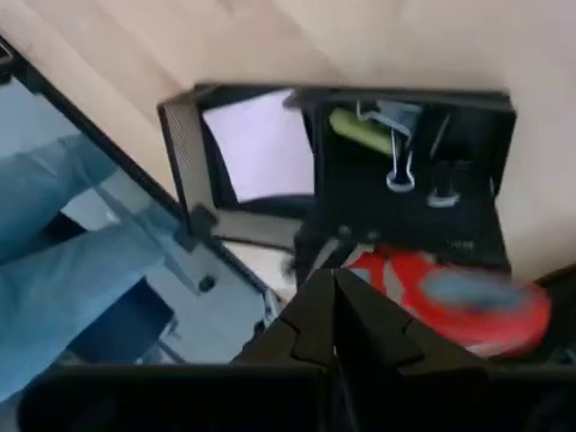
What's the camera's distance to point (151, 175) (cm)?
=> 35.0 centimetres
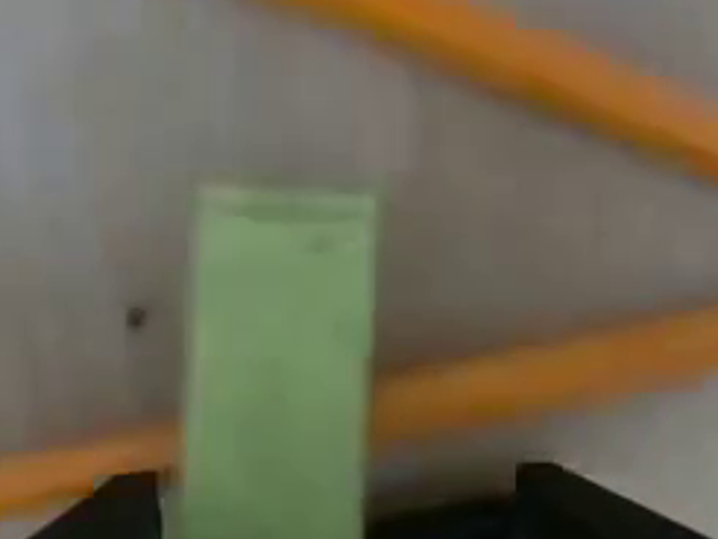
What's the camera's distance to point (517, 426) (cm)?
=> 12.3 centimetres
